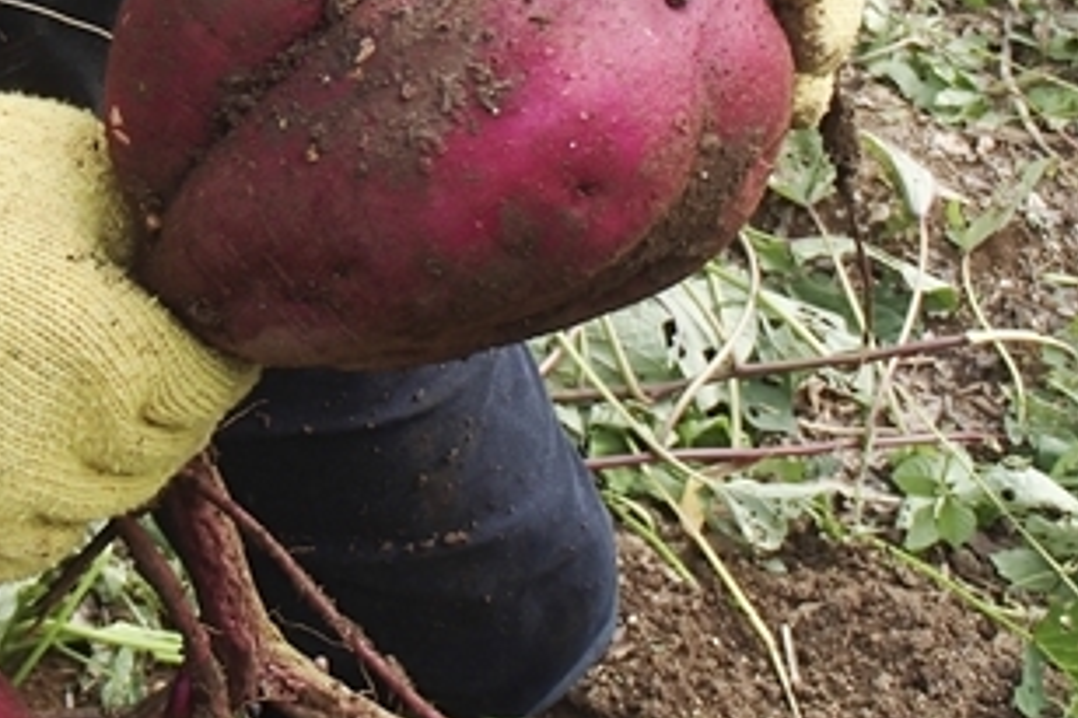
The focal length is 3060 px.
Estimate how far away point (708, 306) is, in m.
1.361
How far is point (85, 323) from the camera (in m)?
0.804
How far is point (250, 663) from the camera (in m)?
0.920
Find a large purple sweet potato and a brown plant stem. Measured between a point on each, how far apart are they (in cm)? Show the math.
Large purple sweet potato: at (484, 40), depth ≈ 76.8 cm
Brown plant stem: at (782, 450), depth ≈ 123.7 cm
Gap across the image ≈ 20.4 cm
Depth gap = 123.7 − 76.8 = 46.9 cm
Total distance = √(gap across the image² + depth gap²) = √(20.4² + 46.9²) = 51.1 cm
